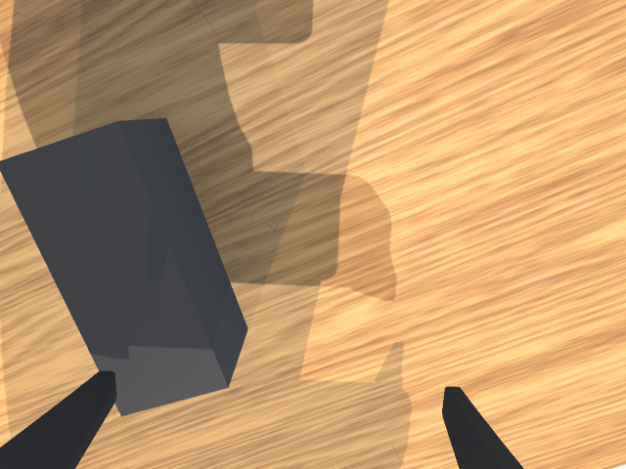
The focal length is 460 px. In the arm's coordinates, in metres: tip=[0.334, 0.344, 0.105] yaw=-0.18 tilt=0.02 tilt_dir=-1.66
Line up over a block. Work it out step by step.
Block: at (133, 259)
Spot straight below the gripper: (292, 306)
Error right in the image ≈ -0.050 m
Error up in the image ≈ 0.035 m
Image right, in the arm's axes = (cos(yaw), sin(yaw)) = (cos(-0.18), sin(-0.18)) = (0.984, -0.179)
Image up, in the arm's axes = (-sin(yaw), cos(yaw)) = (0.179, 0.984)
Move = error right × image right + error up × image up = -0.050 × (0.984, -0.179) + 0.035 × (0.179, 0.984) = (-0.043, 0.043) m
Target = tip + move = (0.334, 0.344) + (-0.043, 0.043) = (0.291, 0.387) m
Distance to move = √((-0.043)² + 0.043²) = 0.061 m
Lined up before moving (within 0.02 m)? 0.061 ≥ 0.02, so no
